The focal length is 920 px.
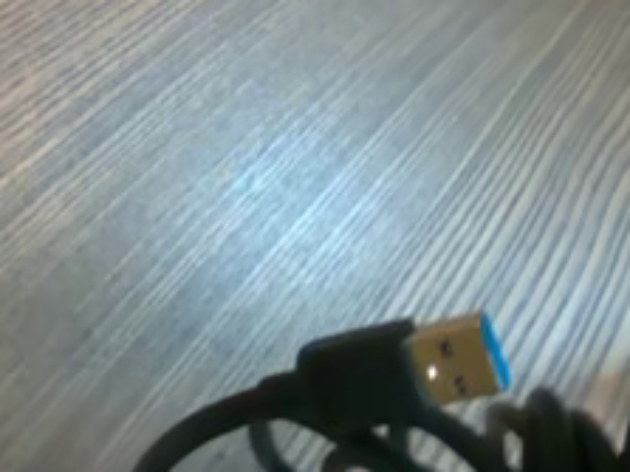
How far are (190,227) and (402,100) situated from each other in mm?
123

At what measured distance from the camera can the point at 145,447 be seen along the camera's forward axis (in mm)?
274

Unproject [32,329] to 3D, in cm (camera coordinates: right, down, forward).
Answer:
(-8.2, 2.8, 27.3)

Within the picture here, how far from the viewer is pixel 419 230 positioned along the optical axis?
36.6 centimetres

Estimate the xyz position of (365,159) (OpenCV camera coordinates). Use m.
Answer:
(0.021, -0.029, 0.367)

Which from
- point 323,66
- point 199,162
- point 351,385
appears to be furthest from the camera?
point 323,66

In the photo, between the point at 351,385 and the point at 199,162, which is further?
the point at 199,162

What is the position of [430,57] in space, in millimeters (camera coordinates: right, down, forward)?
(52, -77, 411)

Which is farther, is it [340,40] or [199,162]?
[340,40]

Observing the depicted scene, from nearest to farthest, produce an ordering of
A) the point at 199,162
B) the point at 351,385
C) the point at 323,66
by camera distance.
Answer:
the point at 351,385, the point at 199,162, the point at 323,66

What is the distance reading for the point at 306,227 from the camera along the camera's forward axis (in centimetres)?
33.8

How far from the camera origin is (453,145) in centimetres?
39.6

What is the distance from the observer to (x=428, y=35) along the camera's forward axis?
1.368 ft

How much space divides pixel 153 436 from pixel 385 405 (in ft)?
0.467

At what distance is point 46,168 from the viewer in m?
0.297

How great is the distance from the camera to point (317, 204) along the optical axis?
34.5cm

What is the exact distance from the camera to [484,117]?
16.32 inches

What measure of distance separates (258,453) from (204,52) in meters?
0.150

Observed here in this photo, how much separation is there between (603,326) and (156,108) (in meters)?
0.213

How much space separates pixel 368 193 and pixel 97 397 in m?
0.137

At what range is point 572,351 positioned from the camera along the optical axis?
0.383 m

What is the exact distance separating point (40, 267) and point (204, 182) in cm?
6.7
